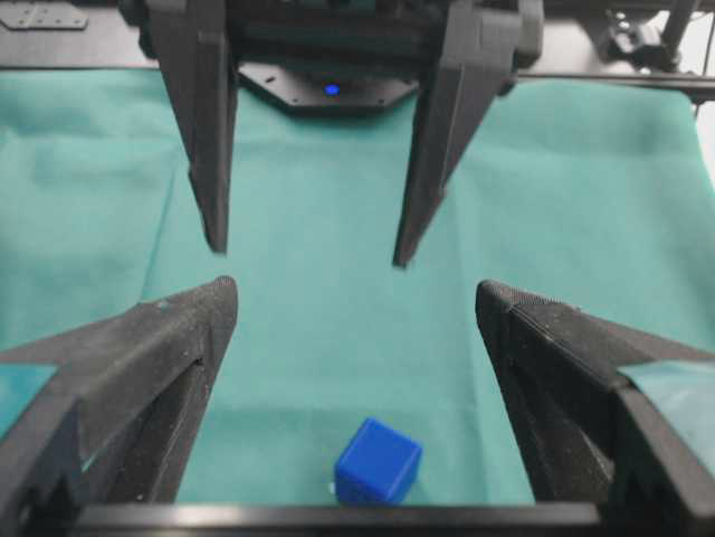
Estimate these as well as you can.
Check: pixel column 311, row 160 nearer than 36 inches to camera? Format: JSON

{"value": true}

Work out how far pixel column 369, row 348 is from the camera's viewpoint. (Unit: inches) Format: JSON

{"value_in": 19.4}

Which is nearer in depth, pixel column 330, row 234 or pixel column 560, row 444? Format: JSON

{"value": "pixel column 560, row 444"}

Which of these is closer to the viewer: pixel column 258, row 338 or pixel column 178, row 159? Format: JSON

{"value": "pixel column 258, row 338"}

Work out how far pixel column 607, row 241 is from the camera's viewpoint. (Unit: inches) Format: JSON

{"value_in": 22.1}

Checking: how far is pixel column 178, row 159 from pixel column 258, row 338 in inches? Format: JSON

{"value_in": 8.0}

